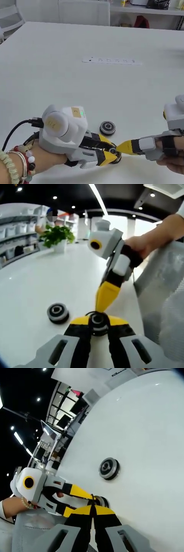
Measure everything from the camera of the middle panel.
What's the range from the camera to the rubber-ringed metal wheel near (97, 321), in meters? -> The estimated depth of the rubber-ringed metal wheel near (97, 321) from the camera is 0.116 meters.
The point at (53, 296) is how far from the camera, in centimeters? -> The camera is separated from the point at (53, 296) by 19.5 centimeters.
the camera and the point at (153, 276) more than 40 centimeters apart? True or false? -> False
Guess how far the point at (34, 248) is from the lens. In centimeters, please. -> Measured from the camera, the point at (34, 248) is 199.6 centimeters away.
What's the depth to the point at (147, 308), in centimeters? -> Seen from the camera, the point at (147, 308) lies at a depth of 15.9 centimeters.
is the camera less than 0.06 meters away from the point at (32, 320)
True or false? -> False
